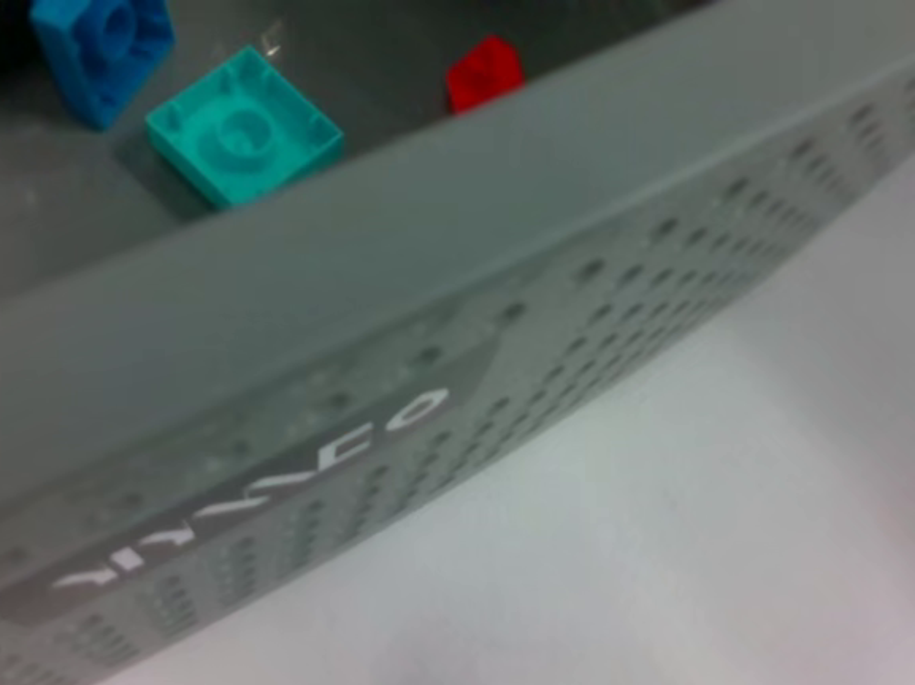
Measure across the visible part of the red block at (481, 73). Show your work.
Real span ≈ 1.9 cm
Opposite edges: (447, 90), (518, 55)
Span in pixels = √((518 - 447)² + (90 - 55)²) = 79 px
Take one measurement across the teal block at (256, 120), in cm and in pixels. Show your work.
Real span ≈ 3.2 cm
Opposite edges: (193, 184), (293, 85)
Span in pixels = √((293 - 193)² + (184 - 85)²) = 141 px
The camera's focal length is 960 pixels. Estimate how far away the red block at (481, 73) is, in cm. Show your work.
Distance from the camera = focal length · real span / span in pixels = 960 · 1.9 / 79 = 23.1 cm
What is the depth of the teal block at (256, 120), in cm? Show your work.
Distance from the camera = focal length · real span / span in pixels = 960 · 3.2 / 141 = 21.8 cm
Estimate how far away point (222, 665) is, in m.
0.19
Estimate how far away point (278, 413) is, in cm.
7.6
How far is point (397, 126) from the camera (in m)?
0.24
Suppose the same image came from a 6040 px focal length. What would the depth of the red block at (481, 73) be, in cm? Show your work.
Distance from the camera = focal length · real span / span in pixels = 6040 · 1.9 / 79 = 145.3 cm
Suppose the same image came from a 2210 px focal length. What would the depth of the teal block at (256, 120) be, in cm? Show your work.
Distance from the camera = focal length · real span / span in pixels = 2210 · 3.2 / 141 = 50.2 cm
